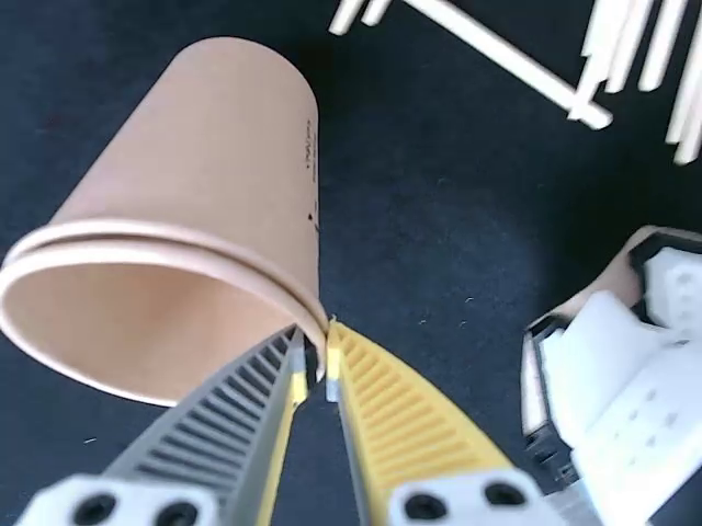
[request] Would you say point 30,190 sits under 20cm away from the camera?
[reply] No.
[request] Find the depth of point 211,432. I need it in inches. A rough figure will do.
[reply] About 4in.
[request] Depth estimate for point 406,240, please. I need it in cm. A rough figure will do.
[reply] About 24cm.
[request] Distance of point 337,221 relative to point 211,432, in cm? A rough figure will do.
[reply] About 16cm.
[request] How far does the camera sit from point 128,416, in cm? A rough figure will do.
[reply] About 30cm.
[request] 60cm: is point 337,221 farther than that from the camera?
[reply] No.
